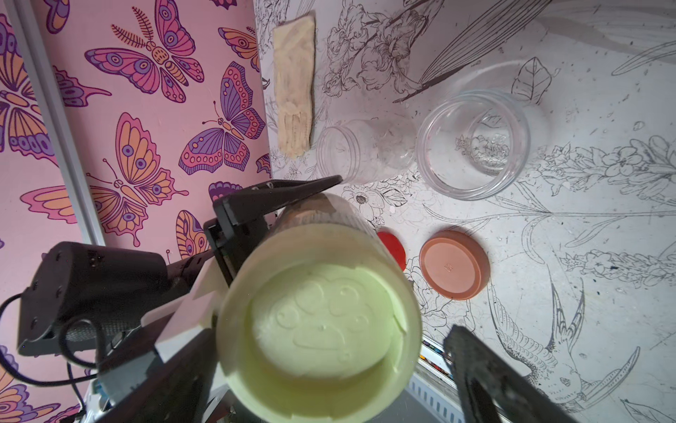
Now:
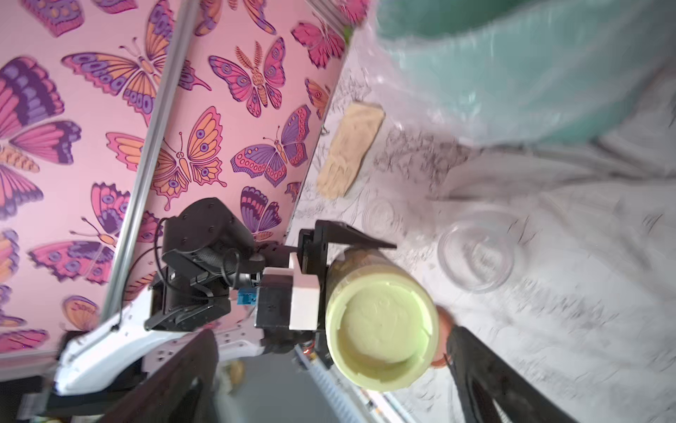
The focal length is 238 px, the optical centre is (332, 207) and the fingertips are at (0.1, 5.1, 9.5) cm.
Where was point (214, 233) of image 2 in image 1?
[61, 297]
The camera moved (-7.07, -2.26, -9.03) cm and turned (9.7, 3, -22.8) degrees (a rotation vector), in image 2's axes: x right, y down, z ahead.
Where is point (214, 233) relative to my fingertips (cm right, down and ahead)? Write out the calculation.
Match in image 1: (61, 297)
Lens distortion: small
Without the rotation = (61, 297) rotated by (-9.7, -3, 22.8) degrees = (-6, 221)
Shift in x = -6 − 214 = -220 px
Pixels from centre = -6 − 332 = -338 px
Depth = (focal length × move right − pixels from centre × move ahead) / shift = (238 × (-7.07) − (-338) × (-9.03)) / (-220) = (-1682.66 − 3052.14) / (-220) = -4734.8 / (-220) = 21.5 cm
Right of the camera ≈ -10.6 cm
Down from the camera ≈ 2.2 cm
From the fingertips = (right, down, depth) − fingertips = (-10.6, 2.2, 21.5) − (0.1, 5.1, 9.5) = (-10.7, -2.9, 12.0) cm
Between the fingers? no
